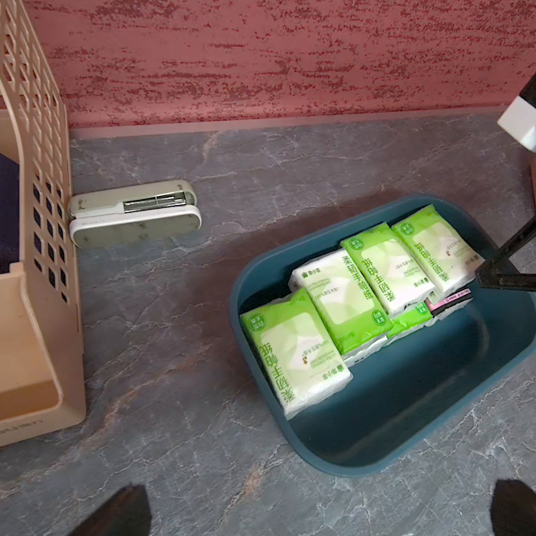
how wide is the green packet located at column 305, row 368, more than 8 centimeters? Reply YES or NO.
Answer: NO
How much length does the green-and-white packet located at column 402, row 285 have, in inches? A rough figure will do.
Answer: Probably 3 inches.
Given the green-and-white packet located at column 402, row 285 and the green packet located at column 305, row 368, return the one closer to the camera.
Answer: It looks like the green packet is nearer.
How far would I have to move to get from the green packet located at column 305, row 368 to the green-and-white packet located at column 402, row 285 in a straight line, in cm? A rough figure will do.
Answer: ~11 centimeters
